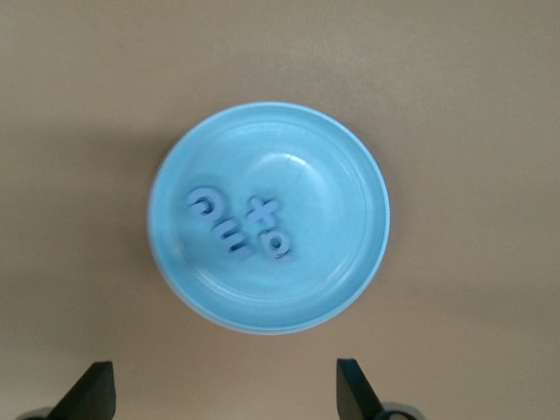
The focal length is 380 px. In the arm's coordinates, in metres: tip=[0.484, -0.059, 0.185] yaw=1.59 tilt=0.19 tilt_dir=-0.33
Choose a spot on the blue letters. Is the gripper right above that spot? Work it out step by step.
Blue letters: pixel (231, 230)
Where the gripper would land: (248, 237)
Gap right in the image ≈ -0.015 m
Gap up in the image ≈ 0.007 m
Image right, in the arm's axes = (cos(yaw), sin(yaw)) = (cos(1.59), sin(1.59)) = (-0.019, 1.000)
Image up, in the arm's axes = (-sin(yaw), cos(yaw)) = (-1.000, -0.019)
Move = gap right × image right + gap up × image up = -0.015 × (-0.019, 1.000) + 0.007 × (-1.000, -0.019) = (-0.007, -0.015) m
New position = tip + move = (0.484, -0.059) + (-0.007, -0.015) = (0.477, -0.074) m
Distance to move = √((-0.007)² + (-0.015)²) = 0.017 m
Lined up (within 0.02 m)? 0.017 < 0.02, so yes
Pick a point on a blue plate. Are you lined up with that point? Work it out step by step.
Blue plate: pixel (365, 276)
Where the gripper would land: (248, 237)
Gap right in the image ≈ 0.100 m
Gap up in the image ≈ -0.029 m
Image right, in the arm's axes = (cos(yaw), sin(yaw)) = (cos(1.59), sin(1.59)) = (-0.019, 1.000)
Image up, in the arm's axes = (-sin(yaw), cos(yaw)) = (-1.000, -0.019)
Move = gap right × image right + gap up × image up = 0.100 × (-0.019, 1.000) + (-0.029) × (-1.000, -0.019) = (0.027, 0.101) m
New position = tip + move = (0.484, -0.059) + (0.027, 0.101) = (0.511, 0.042) m
Distance to move = √(0.027² + 0.101²) = 0.105 m
Lined up (within 0.02 m)? 0.105 ≥ 0.02, so no
